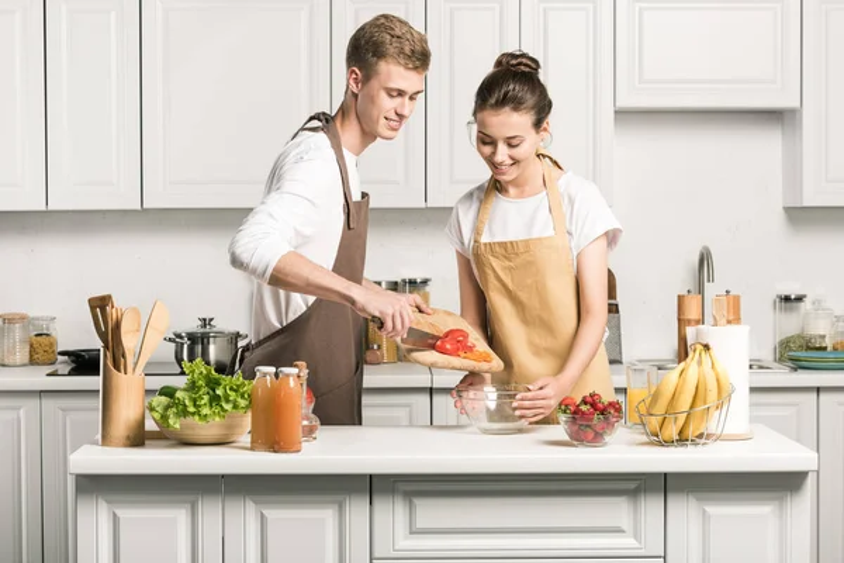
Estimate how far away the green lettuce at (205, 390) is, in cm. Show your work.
Opposite edges: (147, 403), (252, 380)
True size ≈ 22.4 cm
Size in the image = √((252 - 147)² + (403 - 380)²) = 107 px
Focal length ≈ 1190 px
Distance from the camera = focal length × true size / size in the image = 1190 × 22.4 / 107 = 249.1 cm
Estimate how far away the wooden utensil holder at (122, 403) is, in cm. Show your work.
Opposite edges: (104, 349), (104, 446)
True size ≈ 20.6 cm
Size in the image = 446 - 349 = 97 px
Distance from the camera = focal length × true size / size in the image = 1190 × 20.6 / 97 = 252.7 cm
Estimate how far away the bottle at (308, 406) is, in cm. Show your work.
Opposite edges: (302, 361), (311, 441)
True size ≈ 17.3 cm
Size in the image = √((311 - 302)² + (441 - 361)²) = 81 px
Distance from the camera = focal length × true size / size in the image = 1190 × 17.3 / 81 = 254.2 cm
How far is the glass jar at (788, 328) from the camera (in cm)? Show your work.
Opposite edges: (785, 293), (785, 362)
True size ≈ 28.1 cm
Size in the image = 362 - 293 = 69 px
Distance from the camera = focal length × true size / size in the image = 1190 × 28.1 / 69 = 484.6 cm
